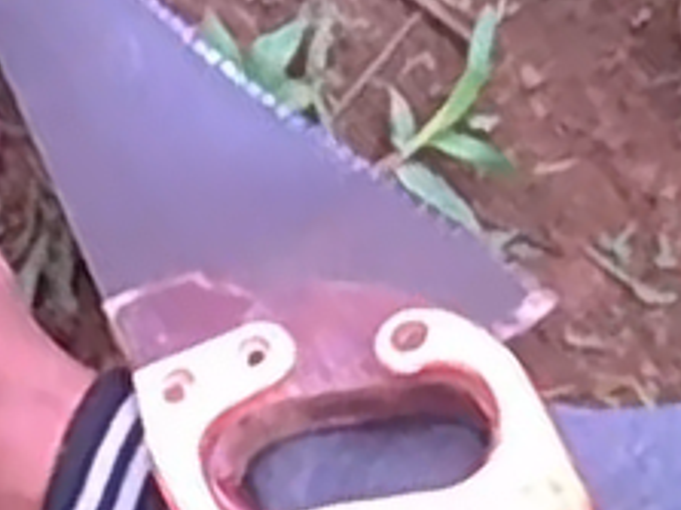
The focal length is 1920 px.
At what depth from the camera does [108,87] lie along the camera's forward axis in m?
0.69

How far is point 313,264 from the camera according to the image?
2.052 ft

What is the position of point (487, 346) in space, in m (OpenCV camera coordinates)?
(0.044, 0.028, 0.579)

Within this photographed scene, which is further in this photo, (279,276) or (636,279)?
(636,279)

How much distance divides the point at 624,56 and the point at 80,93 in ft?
0.76

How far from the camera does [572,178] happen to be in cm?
75.9

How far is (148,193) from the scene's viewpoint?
0.66m

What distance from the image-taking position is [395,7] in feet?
2.60

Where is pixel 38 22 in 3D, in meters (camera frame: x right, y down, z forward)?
(-0.113, -0.087, 0.721)

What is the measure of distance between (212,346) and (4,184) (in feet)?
0.60

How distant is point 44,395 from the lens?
647 mm

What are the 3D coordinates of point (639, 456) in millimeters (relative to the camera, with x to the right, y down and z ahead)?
(89, 60, 568)

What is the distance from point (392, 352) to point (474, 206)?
0.580 feet

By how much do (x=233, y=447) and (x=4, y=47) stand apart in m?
0.21

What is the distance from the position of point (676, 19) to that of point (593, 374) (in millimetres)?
162

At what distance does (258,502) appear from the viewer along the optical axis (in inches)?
23.53

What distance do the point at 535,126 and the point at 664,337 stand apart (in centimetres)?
10.3

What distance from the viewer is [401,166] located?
751mm

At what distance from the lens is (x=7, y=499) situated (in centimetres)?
63.9
